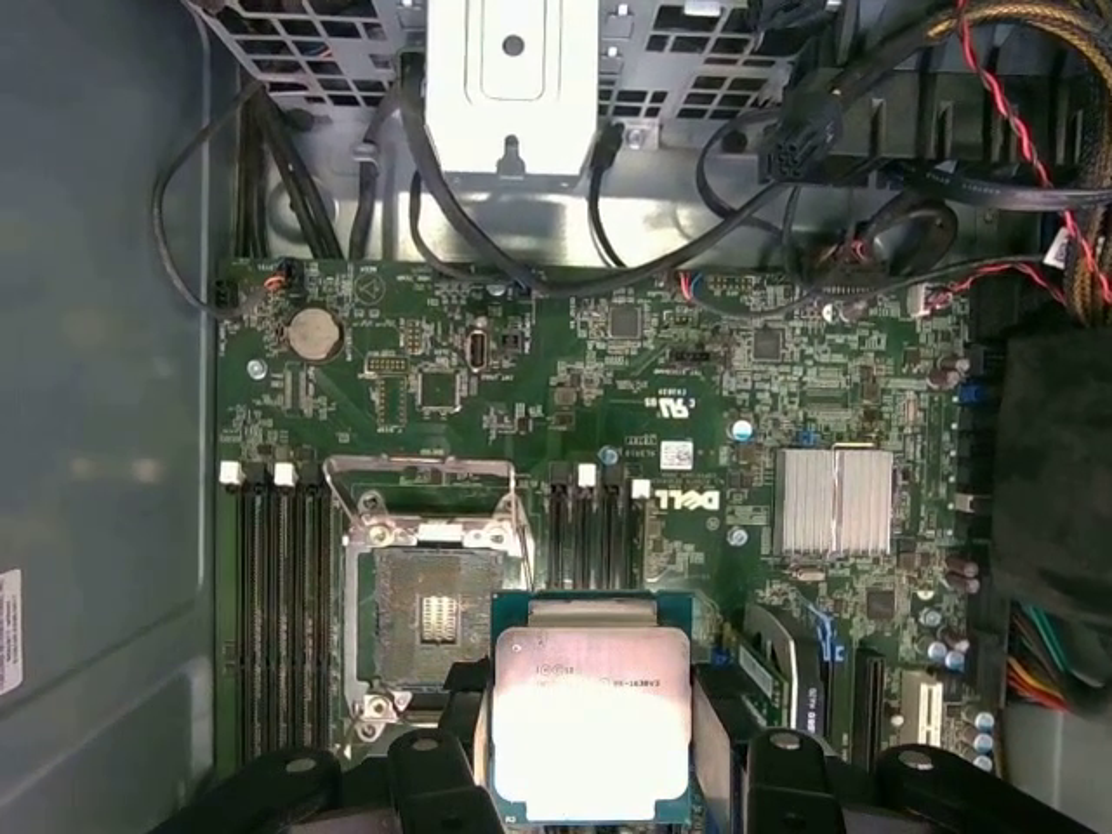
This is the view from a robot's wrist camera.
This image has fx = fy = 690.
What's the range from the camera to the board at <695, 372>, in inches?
11.1 inches
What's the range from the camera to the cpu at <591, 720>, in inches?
5.8 inches
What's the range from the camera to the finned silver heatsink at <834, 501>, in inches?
10.9 inches
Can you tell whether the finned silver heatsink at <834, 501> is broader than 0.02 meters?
yep
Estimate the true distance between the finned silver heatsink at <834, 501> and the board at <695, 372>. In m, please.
0.076 meters
